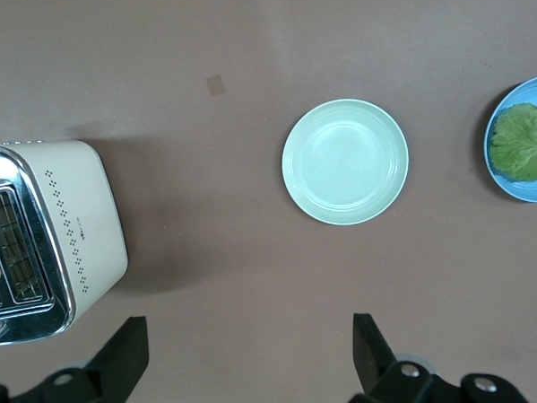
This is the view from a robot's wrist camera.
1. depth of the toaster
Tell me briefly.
Roughly 41.8 cm.
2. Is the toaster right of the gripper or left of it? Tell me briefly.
Left, no doubt.
